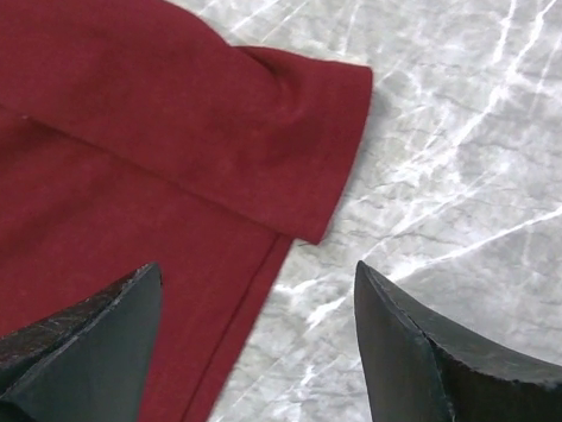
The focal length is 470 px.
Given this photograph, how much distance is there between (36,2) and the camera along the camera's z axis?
22.2 cm

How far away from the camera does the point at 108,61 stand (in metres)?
0.221

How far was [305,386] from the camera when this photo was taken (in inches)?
9.07

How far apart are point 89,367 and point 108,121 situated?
15.9 centimetres

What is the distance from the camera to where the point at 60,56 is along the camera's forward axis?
222 millimetres

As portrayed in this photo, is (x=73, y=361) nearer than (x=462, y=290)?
Yes

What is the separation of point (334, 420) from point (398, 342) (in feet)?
0.507

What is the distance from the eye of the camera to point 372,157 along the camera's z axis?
0.759 feet

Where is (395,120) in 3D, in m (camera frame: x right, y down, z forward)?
(0.056, -0.044, 0.231)

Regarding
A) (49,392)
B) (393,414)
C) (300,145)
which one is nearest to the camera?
(49,392)

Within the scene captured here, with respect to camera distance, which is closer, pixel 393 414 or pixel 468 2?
pixel 393 414

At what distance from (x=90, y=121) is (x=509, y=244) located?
213 mm

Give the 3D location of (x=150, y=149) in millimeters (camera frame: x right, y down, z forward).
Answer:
(-63, -30, 225)

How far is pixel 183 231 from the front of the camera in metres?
0.227

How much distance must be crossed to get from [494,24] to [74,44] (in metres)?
0.205

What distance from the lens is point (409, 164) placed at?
0.231 m

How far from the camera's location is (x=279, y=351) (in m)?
0.230

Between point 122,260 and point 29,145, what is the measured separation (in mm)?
73

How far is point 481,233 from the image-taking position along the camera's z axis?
0.760 ft

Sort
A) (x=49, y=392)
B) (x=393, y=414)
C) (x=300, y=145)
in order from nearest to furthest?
(x=49, y=392) → (x=393, y=414) → (x=300, y=145)

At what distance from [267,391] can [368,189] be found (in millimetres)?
112

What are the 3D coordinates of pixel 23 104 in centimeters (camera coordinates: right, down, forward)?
(-12.5, -5.2, 22.4)
